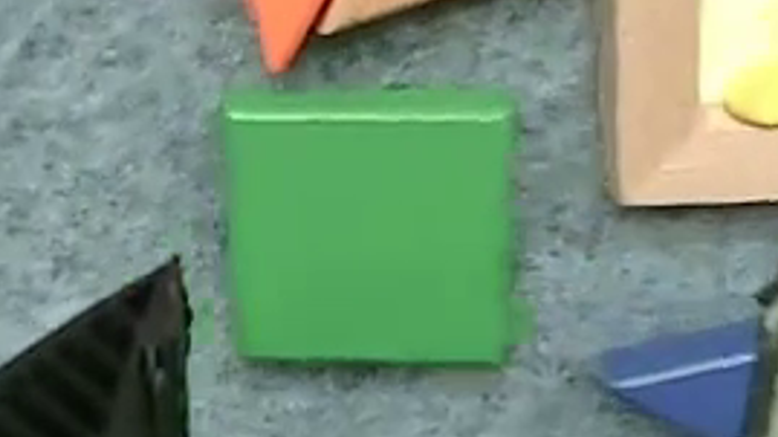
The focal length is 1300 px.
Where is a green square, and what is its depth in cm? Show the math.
Location: (365, 224)
Endpoints: (227, 227), (513, 227)
Apparent span = 513 - 227 = 286 px
Actual span: about 3.5 cm
Depth = focal length * actual span / apparent span = 1300 * 3.5 / 286 = 15.9 cm
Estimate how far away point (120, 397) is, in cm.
10.9
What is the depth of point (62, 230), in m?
0.172
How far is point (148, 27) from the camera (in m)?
0.162
